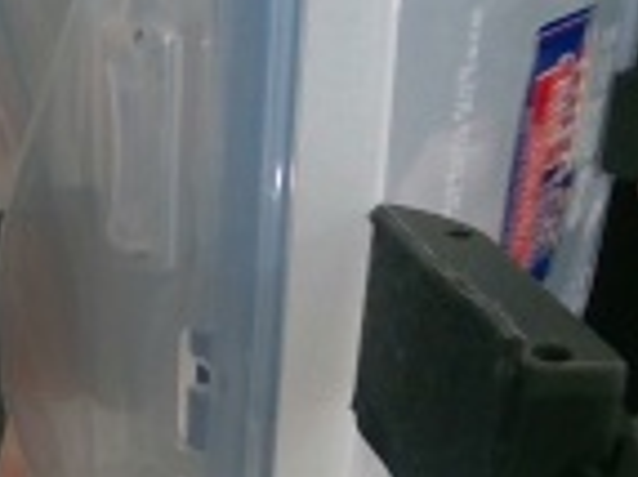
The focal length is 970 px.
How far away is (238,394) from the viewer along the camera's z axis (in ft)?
0.352

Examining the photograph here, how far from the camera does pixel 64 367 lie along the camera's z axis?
0.126 m

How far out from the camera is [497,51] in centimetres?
19.5

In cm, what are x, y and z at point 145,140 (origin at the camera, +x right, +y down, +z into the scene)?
(-1.9, -1.0, 10.3)

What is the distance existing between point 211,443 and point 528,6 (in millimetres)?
126

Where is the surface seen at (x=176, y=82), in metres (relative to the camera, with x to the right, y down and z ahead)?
(-0.015, -0.016, 0.100)

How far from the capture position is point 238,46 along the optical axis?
0.320 ft

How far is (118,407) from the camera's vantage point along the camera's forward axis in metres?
0.120

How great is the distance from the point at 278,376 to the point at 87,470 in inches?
1.38

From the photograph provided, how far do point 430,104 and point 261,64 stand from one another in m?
0.075

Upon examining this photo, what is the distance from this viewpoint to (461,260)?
101 mm

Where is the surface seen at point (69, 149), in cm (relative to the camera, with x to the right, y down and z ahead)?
(-2.9, -1.1, 11.1)

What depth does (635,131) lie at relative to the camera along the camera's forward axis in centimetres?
22.9

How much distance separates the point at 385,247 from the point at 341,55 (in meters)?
0.025

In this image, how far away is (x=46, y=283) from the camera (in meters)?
0.122

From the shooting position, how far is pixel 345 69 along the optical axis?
0.400 feet

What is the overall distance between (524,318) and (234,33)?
39 millimetres

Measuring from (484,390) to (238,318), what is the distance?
2.9 centimetres
